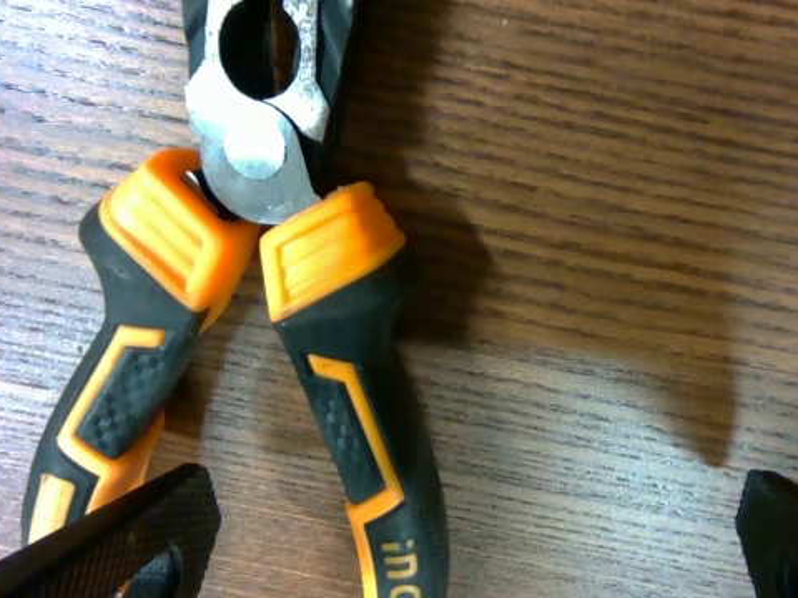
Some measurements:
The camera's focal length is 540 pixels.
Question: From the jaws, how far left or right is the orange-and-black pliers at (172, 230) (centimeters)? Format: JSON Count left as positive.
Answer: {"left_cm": 4}

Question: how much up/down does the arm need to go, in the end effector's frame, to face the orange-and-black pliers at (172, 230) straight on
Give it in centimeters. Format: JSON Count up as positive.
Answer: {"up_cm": 5}

